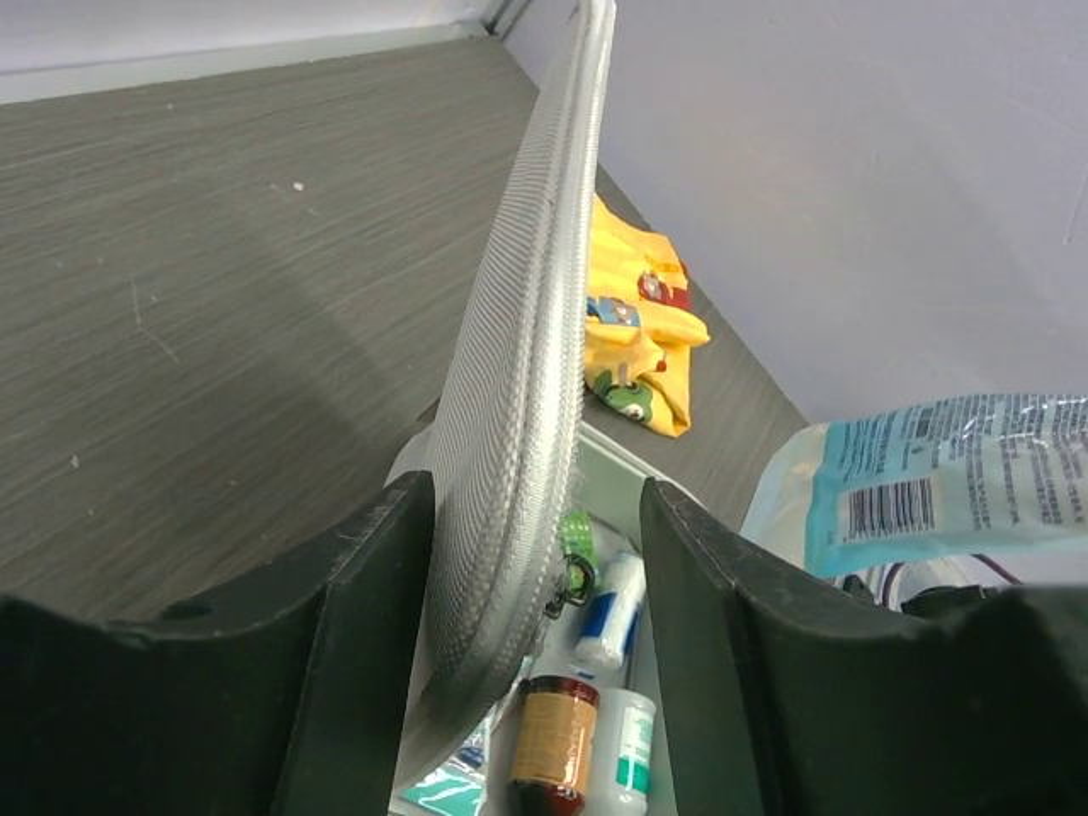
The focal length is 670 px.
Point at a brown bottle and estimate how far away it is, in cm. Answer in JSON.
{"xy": [549, 777], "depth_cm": 36.7}
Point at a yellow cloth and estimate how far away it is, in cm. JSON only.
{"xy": [643, 332], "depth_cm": 59.9}
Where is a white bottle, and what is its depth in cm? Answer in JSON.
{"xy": [624, 713], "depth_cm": 40.8}
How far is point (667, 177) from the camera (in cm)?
79.8
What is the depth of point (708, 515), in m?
0.115
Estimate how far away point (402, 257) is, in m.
0.533
